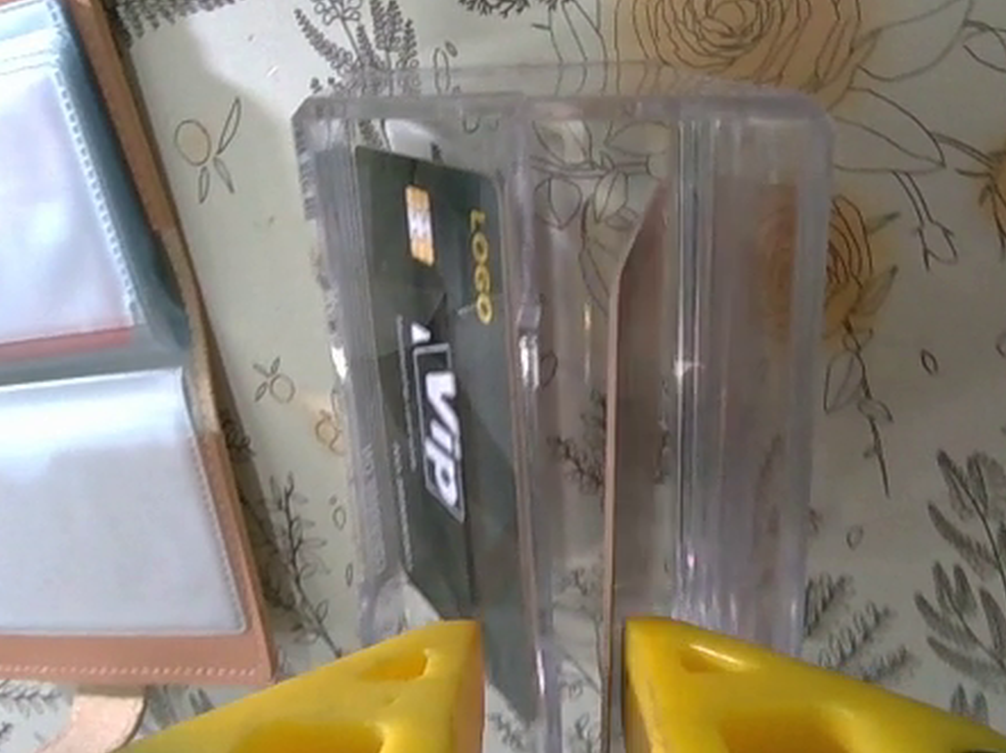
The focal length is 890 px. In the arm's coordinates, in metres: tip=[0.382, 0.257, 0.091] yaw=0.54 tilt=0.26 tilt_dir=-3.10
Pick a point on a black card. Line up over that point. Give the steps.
Black card: pixel (460, 497)
Spot straight below the gripper: (640, 386)
Offset right in the image ≈ -0.027 m
Offset up in the image ≈ -0.010 m
Image right, in the arm's axes = (cos(yaw), sin(yaw)) = (cos(0.54), sin(0.54)) = (0.858, 0.514)
Image up, in the arm's axes = (-sin(yaw), cos(yaw)) = (-0.514, 0.858)
Move = offset right * image right + offset up * image up = -0.027 * (0.858, 0.514) + (-0.010) * (-0.514, 0.858) = (-0.018, -0.022) m
New position = tip + move = (0.382, 0.257) + (-0.018, -0.022) = (0.364, 0.235) m
Distance to move = sqrt((-0.018)^2 + (-0.022)^2) = 0.028 m
Lined up before the move (within 0.02 m)? 0.028 >= 0.02, so no
